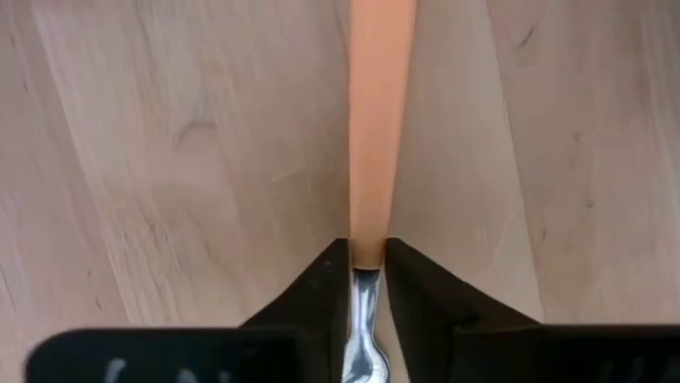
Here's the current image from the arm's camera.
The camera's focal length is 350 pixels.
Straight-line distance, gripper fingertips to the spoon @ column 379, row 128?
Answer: 4.1 centimeters
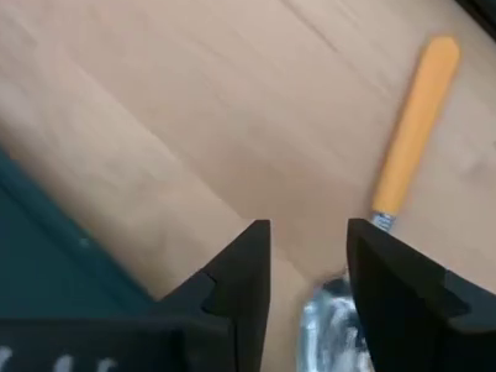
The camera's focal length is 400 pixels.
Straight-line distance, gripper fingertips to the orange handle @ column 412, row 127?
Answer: 12.0 centimeters
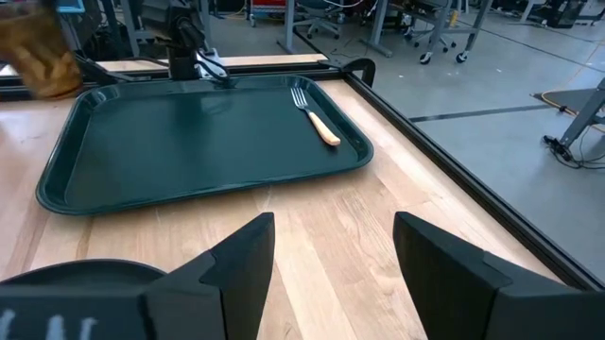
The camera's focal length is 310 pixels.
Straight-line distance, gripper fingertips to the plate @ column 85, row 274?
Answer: 27.8 centimeters
